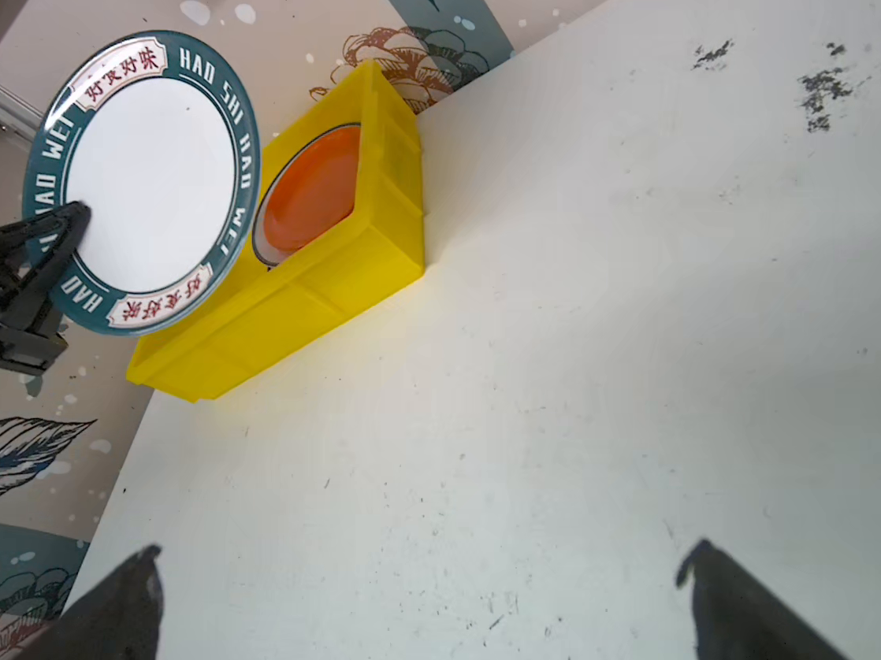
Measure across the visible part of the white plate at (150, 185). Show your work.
Real size ≈ 17.5 cm
Edge pixels: (99, 51), (192, 312)
Size in the image = √((192 − 99)² + (312 − 51)²) = 277 px
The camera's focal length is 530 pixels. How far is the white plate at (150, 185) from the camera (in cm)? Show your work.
Distance from the camera = focal length × real size ÷ size in the image = 530 × 17.5 ÷ 277 = 33.5 cm
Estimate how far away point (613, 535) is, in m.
0.280
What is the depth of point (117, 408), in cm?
79.0
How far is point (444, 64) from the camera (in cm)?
62.2
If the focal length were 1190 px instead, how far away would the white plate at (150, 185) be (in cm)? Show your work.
Distance from the camera = focal length × real size ÷ size in the image = 1190 × 17.5 ÷ 277 = 75.2 cm
